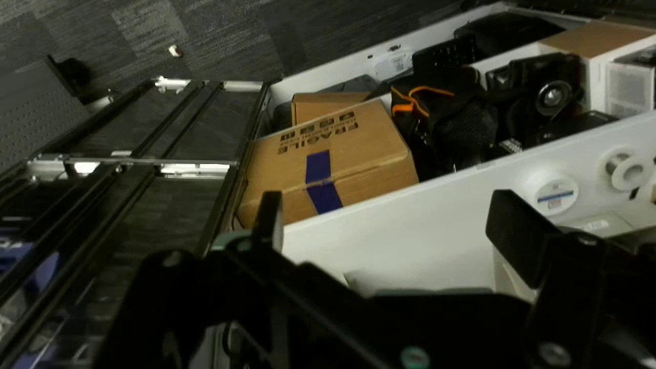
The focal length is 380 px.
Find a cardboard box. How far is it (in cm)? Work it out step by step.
Pixel: (369, 144)
Opposite edges: (245, 188), (403, 138)
Span in the image = sqrt((403 - 245)^2 + (188 - 138)^2) = 166 px
True span ≈ 31.6 cm
Depth = focal length * true span / span in the image = 380 * 31.6 / 166 = 72.3 cm
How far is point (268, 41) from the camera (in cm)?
143.5
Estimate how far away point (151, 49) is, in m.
1.437
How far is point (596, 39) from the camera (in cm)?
76.9
